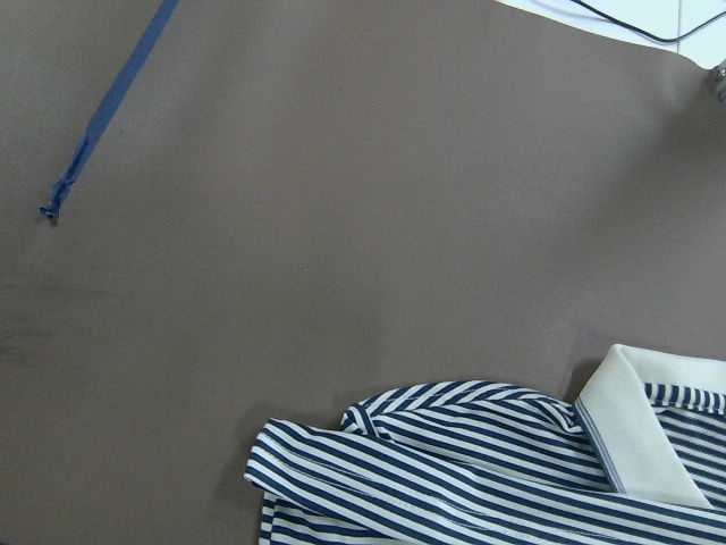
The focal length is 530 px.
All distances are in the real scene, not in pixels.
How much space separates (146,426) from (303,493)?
0.080 metres

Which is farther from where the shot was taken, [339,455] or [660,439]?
[660,439]

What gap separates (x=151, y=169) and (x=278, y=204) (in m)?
0.073

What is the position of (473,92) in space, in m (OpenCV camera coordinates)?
(0.071, -0.119, 0.342)

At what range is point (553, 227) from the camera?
1.028ft

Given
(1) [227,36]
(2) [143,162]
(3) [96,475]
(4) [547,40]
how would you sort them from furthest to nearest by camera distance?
(4) [547,40] → (1) [227,36] → (2) [143,162] → (3) [96,475]

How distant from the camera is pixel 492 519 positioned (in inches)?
9.69

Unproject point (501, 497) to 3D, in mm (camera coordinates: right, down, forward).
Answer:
(66, 106, 251)

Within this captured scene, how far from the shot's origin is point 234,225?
11.34 inches

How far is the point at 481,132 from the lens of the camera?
0.332 meters

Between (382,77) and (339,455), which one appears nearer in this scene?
(339,455)

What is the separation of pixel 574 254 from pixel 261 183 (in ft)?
0.610

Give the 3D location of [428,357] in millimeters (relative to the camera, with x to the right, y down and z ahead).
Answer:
(34, 43, 277)

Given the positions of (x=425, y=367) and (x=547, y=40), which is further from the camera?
(x=547, y=40)

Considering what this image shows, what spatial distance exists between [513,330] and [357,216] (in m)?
0.107

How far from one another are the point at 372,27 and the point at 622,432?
0.286 meters

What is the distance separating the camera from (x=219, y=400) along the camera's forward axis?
25.5 centimetres

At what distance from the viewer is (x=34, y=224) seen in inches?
10.78

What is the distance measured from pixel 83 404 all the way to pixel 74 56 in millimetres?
206

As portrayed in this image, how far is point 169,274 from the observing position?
27.4 cm

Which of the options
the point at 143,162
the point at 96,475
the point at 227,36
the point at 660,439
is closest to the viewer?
the point at 96,475

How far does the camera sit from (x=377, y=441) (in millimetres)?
246

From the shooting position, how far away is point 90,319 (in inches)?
10.26
